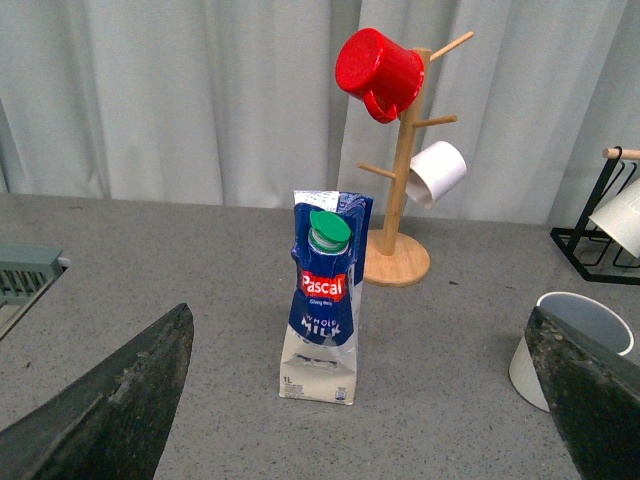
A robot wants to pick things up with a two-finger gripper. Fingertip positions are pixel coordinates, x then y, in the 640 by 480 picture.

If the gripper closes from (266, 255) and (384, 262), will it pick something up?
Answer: Yes

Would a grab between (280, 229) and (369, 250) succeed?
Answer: Yes

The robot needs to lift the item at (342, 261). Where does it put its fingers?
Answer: [[279, 245], [373, 252]]

